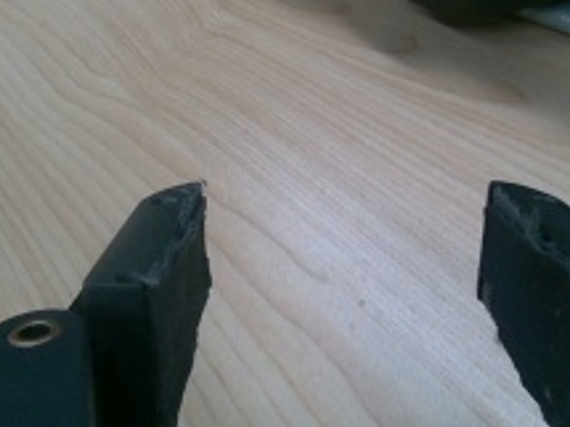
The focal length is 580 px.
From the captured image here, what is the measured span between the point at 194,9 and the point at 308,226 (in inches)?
5.75

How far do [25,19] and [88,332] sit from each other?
30.3 cm

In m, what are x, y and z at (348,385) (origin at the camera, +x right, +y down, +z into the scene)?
(0.018, 0.048, 0.161)

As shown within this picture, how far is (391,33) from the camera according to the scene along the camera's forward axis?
0.767ft

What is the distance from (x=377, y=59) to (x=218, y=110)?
0.068m

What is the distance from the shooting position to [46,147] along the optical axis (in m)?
0.254

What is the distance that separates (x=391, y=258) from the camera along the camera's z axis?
0.179 m

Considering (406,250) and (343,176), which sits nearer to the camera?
(406,250)

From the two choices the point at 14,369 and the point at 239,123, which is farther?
the point at 239,123

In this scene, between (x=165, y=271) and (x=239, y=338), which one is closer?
(x=165, y=271)

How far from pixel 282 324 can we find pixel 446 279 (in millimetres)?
51

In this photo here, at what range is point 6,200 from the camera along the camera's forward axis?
24.2 centimetres

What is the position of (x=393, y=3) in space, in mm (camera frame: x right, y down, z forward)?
(47, -90, 244)

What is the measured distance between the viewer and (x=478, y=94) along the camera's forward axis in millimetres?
204

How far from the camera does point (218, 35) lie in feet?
0.867

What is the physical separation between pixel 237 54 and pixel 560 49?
0.429ft

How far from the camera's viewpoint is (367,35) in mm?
237

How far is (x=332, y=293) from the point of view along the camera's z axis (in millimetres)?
178

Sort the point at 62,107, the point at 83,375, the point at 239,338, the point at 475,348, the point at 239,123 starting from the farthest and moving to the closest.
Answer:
the point at 62,107
the point at 239,123
the point at 239,338
the point at 475,348
the point at 83,375

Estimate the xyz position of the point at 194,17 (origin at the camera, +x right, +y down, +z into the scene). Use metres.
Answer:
(-0.043, -0.095, 0.277)

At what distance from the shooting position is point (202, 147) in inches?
8.95

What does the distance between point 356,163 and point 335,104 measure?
0.099 feet

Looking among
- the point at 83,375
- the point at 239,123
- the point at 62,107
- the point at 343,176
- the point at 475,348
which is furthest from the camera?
the point at 62,107
